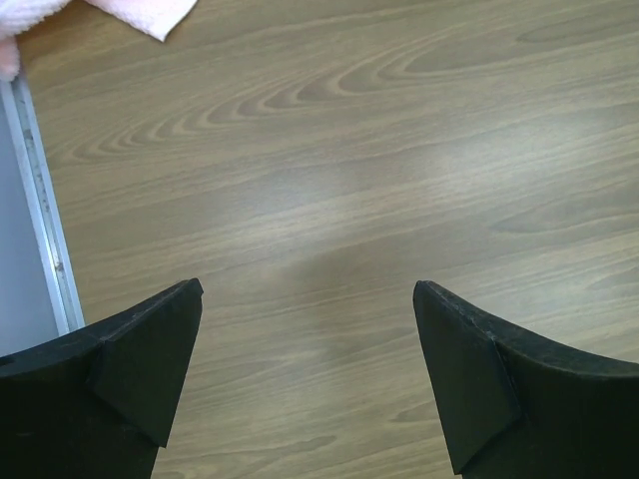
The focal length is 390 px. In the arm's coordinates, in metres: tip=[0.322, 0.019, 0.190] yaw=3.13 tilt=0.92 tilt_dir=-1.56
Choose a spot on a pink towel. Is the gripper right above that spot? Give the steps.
Pink towel: pixel (154, 17)
Where the gripper would land: (323, 270)
Offset right in the image ≈ -0.133 m
Offset up in the image ≈ 0.207 m
Image right, in the arm's axes = (cos(yaw), sin(yaw)) = (cos(3.13), sin(3.13)) = (-1.000, 0.012)
Image up, in the arm's axes = (-sin(yaw), cos(yaw)) = (-0.012, -1.000)
Move = offset right · image right + offset up · image up = -0.133 · (-1.000, 0.012) + 0.207 · (-0.012, -1.000) = (0.131, -0.209) m
Target = tip + move = (0.322, 0.019) + (0.131, -0.209) = (0.453, -0.190) m
Distance to move = √(0.131² + (-0.209)²) = 0.247 m
Lined up (within 0.02 m)? 0.247 ≥ 0.02, so no
